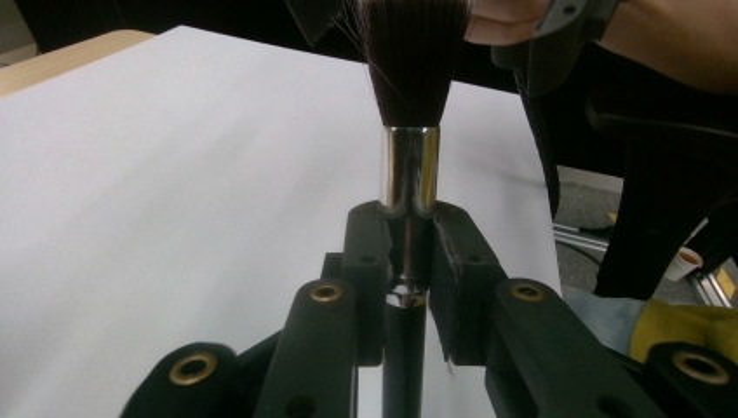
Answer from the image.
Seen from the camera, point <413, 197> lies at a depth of 0.09 metres.
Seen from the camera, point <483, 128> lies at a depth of 0.41 metres.
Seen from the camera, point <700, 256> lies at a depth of 1.17 metres.
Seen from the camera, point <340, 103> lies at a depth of 0.41 metres.
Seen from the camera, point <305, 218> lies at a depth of 0.27 metres.
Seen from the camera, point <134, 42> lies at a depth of 0.52 metres.
